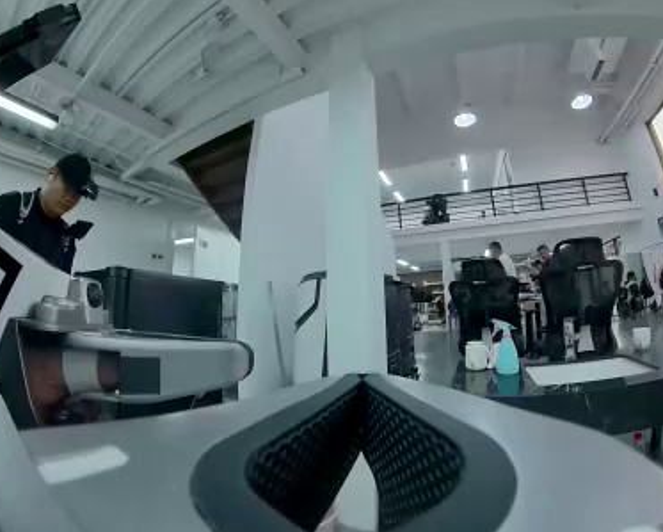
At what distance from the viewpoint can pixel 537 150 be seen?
5271 millimetres

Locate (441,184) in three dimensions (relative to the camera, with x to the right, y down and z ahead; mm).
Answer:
(3156, -2369, 7108)

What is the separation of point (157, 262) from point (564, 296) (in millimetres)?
4983

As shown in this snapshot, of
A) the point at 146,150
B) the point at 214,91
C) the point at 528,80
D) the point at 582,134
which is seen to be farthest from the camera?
the point at 582,134

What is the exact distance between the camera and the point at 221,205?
10.479ft

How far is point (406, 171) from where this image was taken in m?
7.19

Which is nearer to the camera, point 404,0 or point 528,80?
point 404,0

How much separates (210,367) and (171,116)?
120.80 inches

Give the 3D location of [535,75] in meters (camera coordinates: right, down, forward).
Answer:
(4.056, -3.886, 3.740)

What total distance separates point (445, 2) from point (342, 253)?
5.376 feet

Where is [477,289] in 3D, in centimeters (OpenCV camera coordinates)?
(103.2, 17.7, 174.1)

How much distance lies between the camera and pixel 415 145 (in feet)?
21.18

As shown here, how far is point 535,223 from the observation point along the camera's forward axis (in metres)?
5.07

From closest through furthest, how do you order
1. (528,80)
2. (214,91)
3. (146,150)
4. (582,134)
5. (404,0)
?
1. (404,0)
2. (214,91)
3. (146,150)
4. (528,80)
5. (582,134)

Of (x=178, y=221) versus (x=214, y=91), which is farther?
(x=178, y=221)

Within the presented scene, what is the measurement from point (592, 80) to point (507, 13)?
4795 millimetres

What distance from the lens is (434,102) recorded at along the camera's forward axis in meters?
5.20

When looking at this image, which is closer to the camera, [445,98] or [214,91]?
[214,91]

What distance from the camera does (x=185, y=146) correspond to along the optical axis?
2465 mm

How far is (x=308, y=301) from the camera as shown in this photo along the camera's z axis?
1883 millimetres

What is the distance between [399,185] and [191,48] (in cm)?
678.8

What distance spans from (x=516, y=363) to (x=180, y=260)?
466.0 cm

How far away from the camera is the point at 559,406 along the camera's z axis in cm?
53.2
